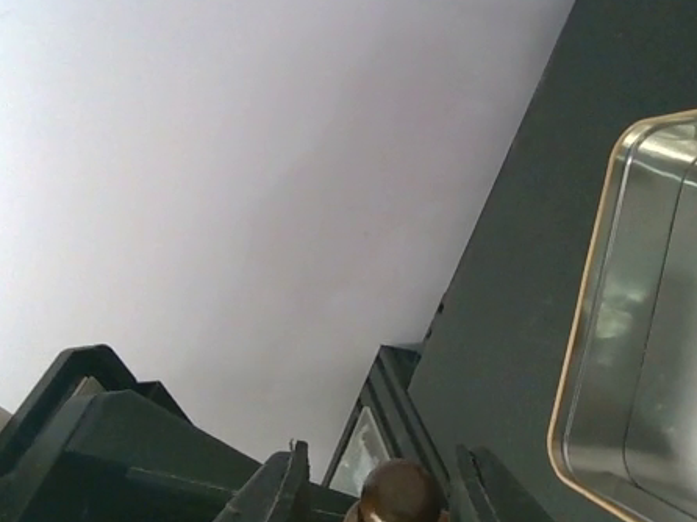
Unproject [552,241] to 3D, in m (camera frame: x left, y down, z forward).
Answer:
(-0.144, -0.014, 0.429)

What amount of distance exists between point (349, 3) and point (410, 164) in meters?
0.15

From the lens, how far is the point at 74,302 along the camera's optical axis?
553mm

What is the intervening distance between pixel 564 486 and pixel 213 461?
29.8cm

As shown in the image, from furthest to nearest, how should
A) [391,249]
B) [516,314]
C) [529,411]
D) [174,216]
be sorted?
1. [391,249]
2. [174,216]
3. [516,314]
4. [529,411]

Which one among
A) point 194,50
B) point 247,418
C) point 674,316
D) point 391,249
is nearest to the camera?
point 674,316

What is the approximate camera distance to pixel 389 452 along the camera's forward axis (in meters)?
0.58

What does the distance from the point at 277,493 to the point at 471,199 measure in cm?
54.2

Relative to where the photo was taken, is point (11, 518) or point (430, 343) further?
point (430, 343)

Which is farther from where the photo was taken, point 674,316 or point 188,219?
point 188,219

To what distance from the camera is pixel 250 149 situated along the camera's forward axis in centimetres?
52.8

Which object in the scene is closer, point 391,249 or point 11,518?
point 11,518

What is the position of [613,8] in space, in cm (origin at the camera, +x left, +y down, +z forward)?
(-18.3, -17.4, 41.6)

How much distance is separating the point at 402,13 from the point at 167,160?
23.0 centimetres

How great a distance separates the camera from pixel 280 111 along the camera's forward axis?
519mm

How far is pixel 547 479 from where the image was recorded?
0.38 m

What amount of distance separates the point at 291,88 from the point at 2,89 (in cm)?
21.9

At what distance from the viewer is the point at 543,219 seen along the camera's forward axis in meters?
0.44

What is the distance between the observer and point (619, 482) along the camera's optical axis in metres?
0.30

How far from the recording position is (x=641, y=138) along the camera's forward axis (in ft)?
0.97

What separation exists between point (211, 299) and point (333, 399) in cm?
18.3

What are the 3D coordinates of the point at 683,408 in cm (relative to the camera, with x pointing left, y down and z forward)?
(-16.7, 7.4, 29.8)

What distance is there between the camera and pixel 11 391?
0.58 metres
